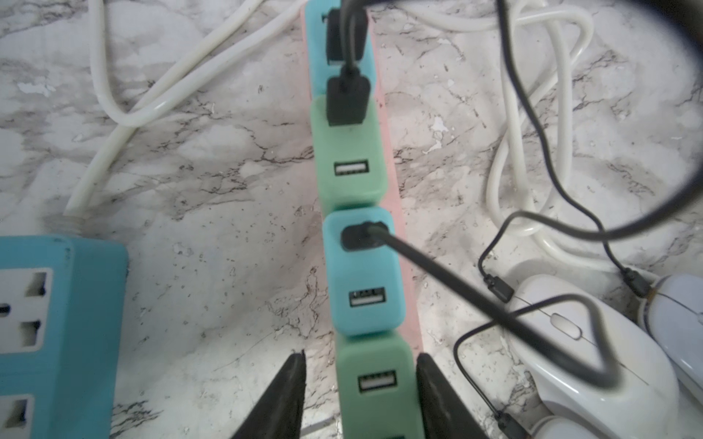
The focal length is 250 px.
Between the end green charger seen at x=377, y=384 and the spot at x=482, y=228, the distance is 0.130 m.
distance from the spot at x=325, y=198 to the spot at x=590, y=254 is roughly 0.202 m
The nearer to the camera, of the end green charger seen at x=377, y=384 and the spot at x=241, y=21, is the end green charger seen at x=377, y=384.
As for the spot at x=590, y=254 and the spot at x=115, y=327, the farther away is the spot at x=590, y=254.
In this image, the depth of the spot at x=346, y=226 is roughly 0.083 m.
